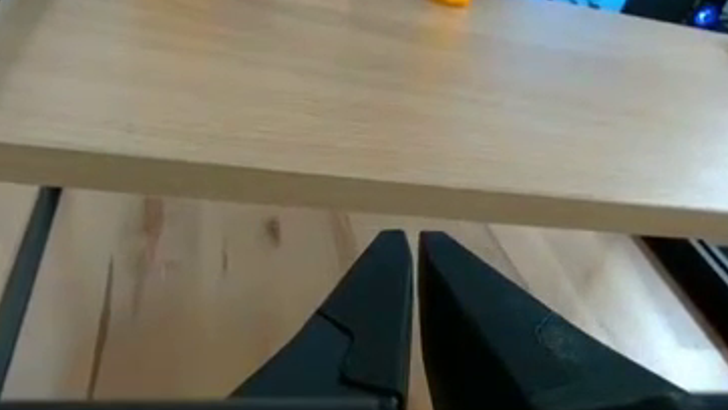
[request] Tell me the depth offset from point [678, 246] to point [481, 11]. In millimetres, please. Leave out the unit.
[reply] -126
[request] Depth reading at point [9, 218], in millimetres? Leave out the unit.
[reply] 330
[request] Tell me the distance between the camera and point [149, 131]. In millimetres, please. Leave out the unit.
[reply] 165
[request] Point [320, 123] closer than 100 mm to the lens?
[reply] No.
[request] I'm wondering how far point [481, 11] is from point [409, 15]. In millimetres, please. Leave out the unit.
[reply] 51
